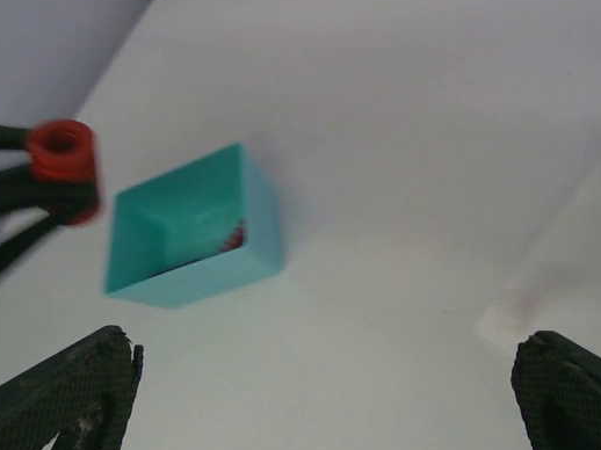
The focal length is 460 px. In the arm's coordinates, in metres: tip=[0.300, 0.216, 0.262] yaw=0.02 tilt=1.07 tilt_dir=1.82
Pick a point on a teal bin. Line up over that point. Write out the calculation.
Teal bin: at (194, 236)
Spot straight below the gripper: (469, 438)
Error right in the picture ≈ -0.235 m
Error up in the picture ≈ 0.190 m
Picture right, in the arm's axes = (cos(yaw), sin(yaw)) = (cos(0.02), sin(0.02)) = (1.000, 0.020)
Picture up, in the arm's axes = (-sin(yaw), cos(yaw)) = (-0.020, 1.000)
Move = error right × picture right + error up × picture up = -0.235 × (1.000, 0.020) + 0.190 × (-0.020, 1.000) = (-0.239, 0.185) m
Goal = tip + move = (0.300, 0.216) + (-0.239, 0.185) = (0.061, 0.401) m
Length of the move = √((-0.239)² + 0.185²) = 0.302 m
Lined up to begin with (within 0.02 m)? 0.302 ≥ 0.02, so no
